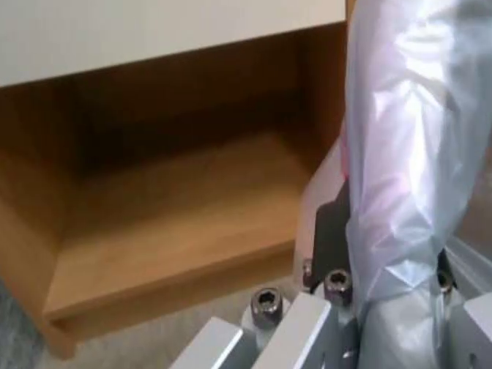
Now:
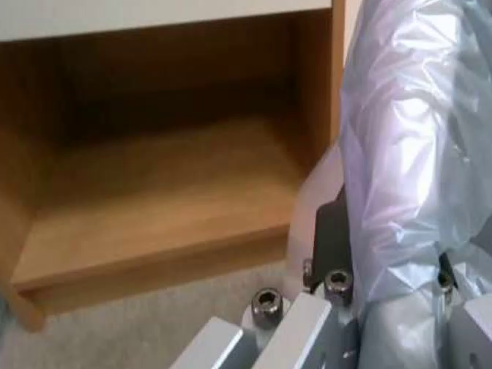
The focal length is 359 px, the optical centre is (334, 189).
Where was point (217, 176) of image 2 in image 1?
[234, 194]
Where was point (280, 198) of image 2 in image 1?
[297, 210]
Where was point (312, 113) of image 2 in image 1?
[324, 124]
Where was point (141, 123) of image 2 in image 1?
[157, 148]
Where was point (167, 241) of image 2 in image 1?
[190, 262]
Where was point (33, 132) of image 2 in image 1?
[56, 166]
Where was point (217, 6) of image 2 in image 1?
[234, 30]
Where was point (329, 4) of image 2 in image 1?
[342, 18]
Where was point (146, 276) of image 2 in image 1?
[171, 297]
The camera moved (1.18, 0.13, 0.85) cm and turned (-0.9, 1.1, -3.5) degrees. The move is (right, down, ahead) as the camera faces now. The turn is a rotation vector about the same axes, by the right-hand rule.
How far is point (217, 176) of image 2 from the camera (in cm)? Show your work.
Match in image 1: (234, 194)
Lens distortion: small
Without the rotation = (234, 194) rotated by (0.9, -1.1, 3.5) degrees = (227, 182)
Shift in x = 227 - 217 = 10 px
Pixels from centre = 227 - 334 = -107 px
Depth = (focal length · move right - pixels from centre · move ahead) / shift = (359 · 1.18 - (-107) · 0.85) / 10 = (423.62 - (-90.95)) / 10 = 514.57 / 10 = 51.5 cm
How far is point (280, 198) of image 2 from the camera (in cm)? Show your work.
Match in image 1: (297, 210)
Lens distortion: small, but non-square pixels can throw off triangulation
Depth by eye ≈ 49.3 cm
